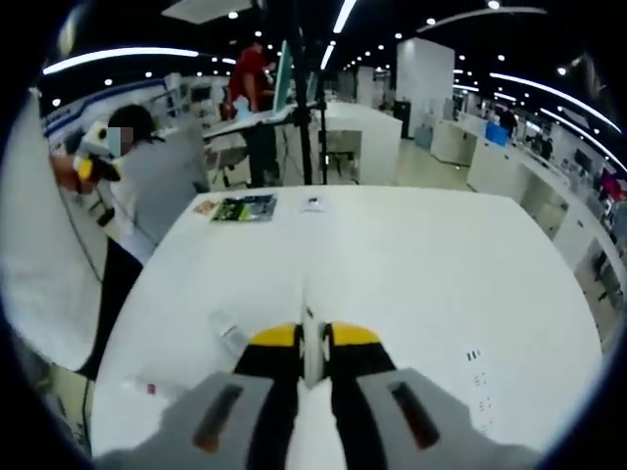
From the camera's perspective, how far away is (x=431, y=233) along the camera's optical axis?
1.278 ft

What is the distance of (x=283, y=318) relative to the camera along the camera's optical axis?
10.36 inches

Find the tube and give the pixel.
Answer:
(313, 348)

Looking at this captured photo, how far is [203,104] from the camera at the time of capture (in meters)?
3.86

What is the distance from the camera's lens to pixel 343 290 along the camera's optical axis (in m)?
0.30

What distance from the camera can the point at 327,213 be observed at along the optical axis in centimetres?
45.5

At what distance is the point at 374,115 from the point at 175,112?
4609mm

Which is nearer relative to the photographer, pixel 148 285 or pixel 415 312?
pixel 415 312

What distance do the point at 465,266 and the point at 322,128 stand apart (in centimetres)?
142.2

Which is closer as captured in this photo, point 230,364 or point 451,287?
point 230,364

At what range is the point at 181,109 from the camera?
3523 millimetres

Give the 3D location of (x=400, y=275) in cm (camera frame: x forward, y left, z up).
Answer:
(31.2, -14.0, -7.1)

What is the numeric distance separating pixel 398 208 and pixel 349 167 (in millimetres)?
1821

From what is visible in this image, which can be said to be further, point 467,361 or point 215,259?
point 215,259

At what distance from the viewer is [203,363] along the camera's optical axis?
20.1 centimetres

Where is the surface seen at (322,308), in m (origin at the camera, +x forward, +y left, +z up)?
(0.274, -0.011, -0.107)

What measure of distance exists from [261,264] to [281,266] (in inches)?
1.47

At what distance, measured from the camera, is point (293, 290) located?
0.30 metres
